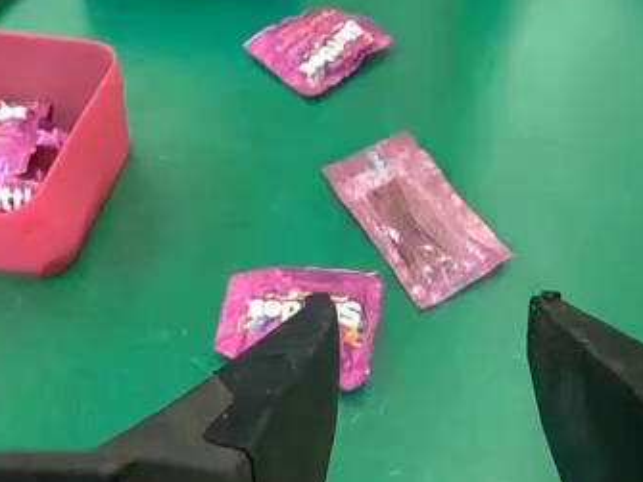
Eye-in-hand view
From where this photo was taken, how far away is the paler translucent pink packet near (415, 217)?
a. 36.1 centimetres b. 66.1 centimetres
a.
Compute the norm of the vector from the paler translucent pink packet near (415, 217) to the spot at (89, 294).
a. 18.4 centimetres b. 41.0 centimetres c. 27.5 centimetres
a.
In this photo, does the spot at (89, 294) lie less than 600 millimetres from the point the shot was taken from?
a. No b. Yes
b.
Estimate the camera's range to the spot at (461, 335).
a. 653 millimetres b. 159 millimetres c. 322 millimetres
c.
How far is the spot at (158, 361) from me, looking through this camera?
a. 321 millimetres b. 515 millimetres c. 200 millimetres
a.
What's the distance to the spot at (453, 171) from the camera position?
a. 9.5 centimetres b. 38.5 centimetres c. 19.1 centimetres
b.
